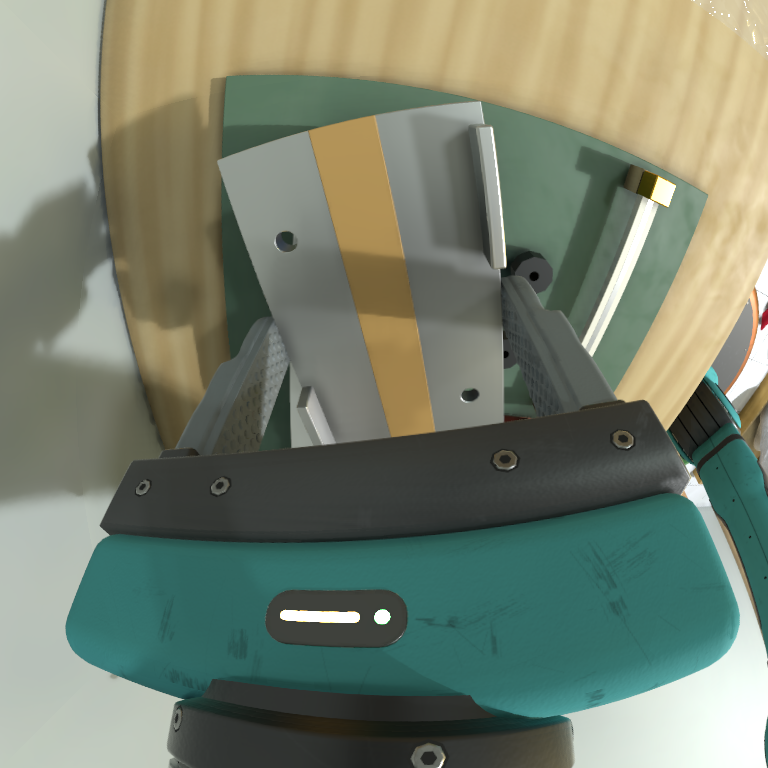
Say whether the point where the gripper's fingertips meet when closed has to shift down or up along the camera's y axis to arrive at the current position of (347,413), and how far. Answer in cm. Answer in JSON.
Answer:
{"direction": "down", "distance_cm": 3.9}

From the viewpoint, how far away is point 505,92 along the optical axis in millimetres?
175

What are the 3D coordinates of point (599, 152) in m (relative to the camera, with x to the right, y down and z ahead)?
(0.129, -0.139, 0.182)

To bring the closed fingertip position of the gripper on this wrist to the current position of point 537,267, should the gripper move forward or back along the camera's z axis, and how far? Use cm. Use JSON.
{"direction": "forward", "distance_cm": 6.8}

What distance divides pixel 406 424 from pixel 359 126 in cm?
12.4

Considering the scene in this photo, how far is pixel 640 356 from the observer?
11.34 inches

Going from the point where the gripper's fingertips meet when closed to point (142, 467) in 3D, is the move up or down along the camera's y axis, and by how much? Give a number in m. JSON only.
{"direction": "down", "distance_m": 0.045}

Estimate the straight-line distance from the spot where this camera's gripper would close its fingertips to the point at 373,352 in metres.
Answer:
0.015

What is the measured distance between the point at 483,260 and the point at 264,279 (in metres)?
0.078

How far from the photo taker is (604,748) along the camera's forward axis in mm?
914

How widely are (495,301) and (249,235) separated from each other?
0.091 meters

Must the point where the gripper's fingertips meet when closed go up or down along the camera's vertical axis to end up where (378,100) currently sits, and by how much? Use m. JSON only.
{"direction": "up", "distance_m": 0.128}

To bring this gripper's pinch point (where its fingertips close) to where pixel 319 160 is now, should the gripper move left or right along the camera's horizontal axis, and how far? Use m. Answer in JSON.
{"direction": "left", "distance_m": 0.022}

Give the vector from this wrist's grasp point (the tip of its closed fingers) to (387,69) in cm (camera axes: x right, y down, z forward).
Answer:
(0.0, -15.1, 2.1)

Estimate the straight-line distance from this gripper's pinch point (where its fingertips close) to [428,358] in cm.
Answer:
2.3

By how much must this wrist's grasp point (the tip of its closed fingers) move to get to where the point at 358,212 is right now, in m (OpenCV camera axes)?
(-0.010, -0.029, -0.032)

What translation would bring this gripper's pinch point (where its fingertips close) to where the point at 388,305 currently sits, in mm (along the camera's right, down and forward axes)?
(0, -2, -11)

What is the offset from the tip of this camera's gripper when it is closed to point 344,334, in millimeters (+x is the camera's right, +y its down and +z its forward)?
(-17, 7, -1)

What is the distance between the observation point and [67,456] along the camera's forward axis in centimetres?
22.2

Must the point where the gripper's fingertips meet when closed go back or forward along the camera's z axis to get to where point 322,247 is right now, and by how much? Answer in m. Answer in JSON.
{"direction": "back", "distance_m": 0.024}
